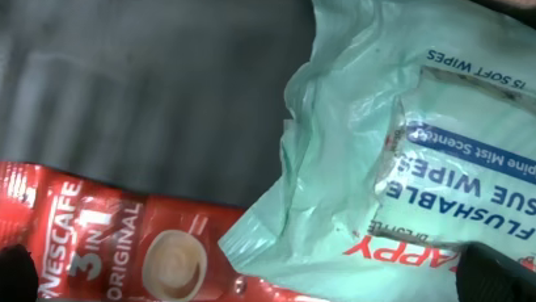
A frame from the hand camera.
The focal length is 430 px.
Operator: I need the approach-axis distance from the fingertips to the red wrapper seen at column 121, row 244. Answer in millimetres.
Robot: roughly 20 mm
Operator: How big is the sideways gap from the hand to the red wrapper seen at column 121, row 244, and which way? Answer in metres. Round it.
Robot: left 0.03 m
